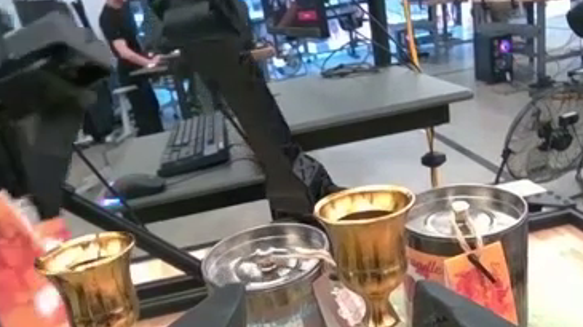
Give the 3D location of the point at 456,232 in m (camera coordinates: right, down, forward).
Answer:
(0.093, 0.039, 0.290)

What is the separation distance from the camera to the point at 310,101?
1.224 meters

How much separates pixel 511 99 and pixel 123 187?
4.369 meters

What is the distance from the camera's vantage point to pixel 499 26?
5093mm

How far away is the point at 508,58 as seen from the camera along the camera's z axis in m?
5.122

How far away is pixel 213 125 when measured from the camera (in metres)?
1.360

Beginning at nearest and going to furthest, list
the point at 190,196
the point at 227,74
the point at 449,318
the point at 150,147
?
the point at 449,318, the point at 227,74, the point at 190,196, the point at 150,147

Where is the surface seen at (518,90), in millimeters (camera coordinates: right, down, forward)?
(2125, -679, 4944)

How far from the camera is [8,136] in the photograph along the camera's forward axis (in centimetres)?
32.9

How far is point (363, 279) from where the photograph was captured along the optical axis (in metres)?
0.167

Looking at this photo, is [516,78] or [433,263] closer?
[433,263]

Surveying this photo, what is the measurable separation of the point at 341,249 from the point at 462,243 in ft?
0.437

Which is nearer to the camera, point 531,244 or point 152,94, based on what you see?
point 531,244

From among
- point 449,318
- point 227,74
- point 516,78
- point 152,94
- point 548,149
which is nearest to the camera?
point 449,318

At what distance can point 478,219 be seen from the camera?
0.300m

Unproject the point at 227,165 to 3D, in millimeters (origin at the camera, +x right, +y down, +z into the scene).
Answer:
(-136, 5, 1103)

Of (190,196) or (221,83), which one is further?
(190,196)

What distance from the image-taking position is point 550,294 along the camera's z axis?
60.8cm

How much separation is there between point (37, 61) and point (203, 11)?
10.06 inches

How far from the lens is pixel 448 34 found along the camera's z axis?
5531mm

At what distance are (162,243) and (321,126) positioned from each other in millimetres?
450

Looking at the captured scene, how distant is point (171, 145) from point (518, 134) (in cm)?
212.7

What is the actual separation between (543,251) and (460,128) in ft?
11.843
